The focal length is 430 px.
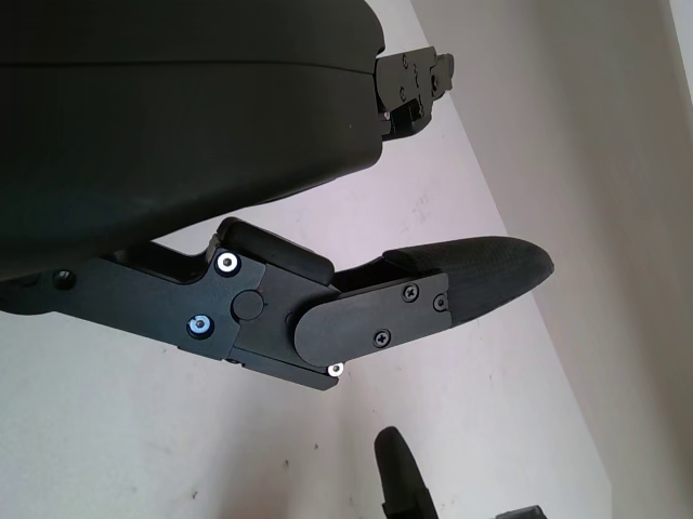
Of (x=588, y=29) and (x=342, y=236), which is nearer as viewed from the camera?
(x=342, y=236)

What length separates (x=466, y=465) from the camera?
1.207 ft

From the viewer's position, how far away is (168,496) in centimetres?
17.8

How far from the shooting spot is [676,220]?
1.613ft

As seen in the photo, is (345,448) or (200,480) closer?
(200,480)

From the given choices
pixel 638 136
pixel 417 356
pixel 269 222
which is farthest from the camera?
pixel 638 136

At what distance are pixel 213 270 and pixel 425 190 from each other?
36.5 cm

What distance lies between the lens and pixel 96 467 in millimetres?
160

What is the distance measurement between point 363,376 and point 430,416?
0.089 m

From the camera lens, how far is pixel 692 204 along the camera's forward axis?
1.549 ft

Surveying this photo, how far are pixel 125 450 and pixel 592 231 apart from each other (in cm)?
56.6

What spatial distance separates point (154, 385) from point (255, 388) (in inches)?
2.19

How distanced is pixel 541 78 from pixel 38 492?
21.74 inches

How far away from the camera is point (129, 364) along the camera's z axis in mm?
178

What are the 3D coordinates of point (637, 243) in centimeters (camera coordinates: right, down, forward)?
(36.6, -1.5, 52.9)

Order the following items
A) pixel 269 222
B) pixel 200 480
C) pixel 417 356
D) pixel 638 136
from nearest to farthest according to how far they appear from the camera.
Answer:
pixel 200 480 < pixel 269 222 < pixel 417 356 < pixel 638 136

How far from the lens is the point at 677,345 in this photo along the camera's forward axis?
1.891 ft

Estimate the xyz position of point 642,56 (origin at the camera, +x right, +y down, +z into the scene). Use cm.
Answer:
(30.1, -20.2, 42.7)

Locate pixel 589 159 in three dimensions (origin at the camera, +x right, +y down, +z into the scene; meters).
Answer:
(0.292, -0.116, 0.504)

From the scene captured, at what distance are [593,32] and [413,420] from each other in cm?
43.0

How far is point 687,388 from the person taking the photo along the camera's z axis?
605 millimetres

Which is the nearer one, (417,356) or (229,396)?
(229,396)

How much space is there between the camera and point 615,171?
497 mm
